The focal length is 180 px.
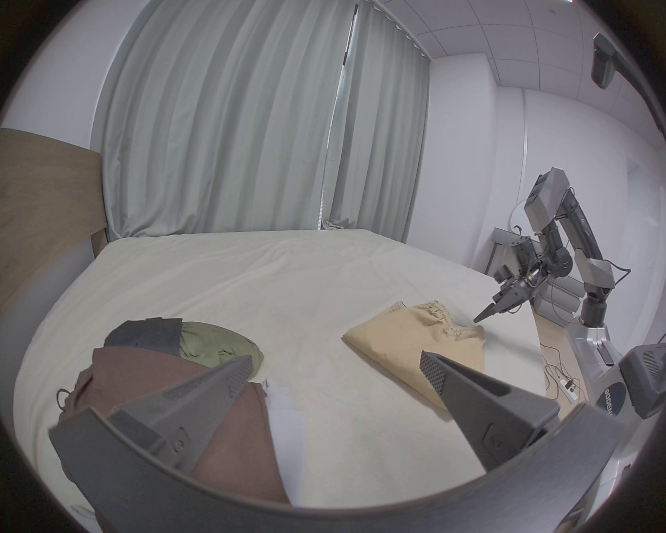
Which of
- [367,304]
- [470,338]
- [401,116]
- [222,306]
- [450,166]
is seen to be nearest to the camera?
[470,338]

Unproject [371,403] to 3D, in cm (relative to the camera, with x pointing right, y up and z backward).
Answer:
(5.7, -19.9, -22.2)

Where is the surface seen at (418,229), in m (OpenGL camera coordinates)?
(1.070, 0.474, -2.100)

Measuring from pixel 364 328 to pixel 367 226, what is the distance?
1.642 meters

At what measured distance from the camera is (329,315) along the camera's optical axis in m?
0.408

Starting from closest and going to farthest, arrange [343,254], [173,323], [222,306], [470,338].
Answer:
[173,323], [470,338], [222,306], [343,254]

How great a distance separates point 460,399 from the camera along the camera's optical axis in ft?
0.181

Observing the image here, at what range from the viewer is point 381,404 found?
0.220 m

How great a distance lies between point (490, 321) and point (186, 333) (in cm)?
76.9

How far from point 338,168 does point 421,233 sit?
1.355m

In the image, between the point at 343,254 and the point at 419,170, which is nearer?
the point at 343,254

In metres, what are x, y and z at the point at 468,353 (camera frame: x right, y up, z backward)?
(0.246, -0.157, -0.258)

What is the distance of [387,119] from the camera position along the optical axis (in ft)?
4.547

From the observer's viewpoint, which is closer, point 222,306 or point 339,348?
point 339,348

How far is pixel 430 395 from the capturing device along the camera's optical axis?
0.719 feet

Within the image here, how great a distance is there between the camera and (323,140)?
115.4 centimetres

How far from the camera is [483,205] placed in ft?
5.280

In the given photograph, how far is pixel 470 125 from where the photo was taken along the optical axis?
1.384 m

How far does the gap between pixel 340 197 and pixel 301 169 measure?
427 mm

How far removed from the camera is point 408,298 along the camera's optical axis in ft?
1.736

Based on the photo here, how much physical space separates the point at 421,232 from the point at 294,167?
168.5 cm

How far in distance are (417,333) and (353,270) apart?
0.378 m

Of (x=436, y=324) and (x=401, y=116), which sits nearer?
(x=436, y=324)
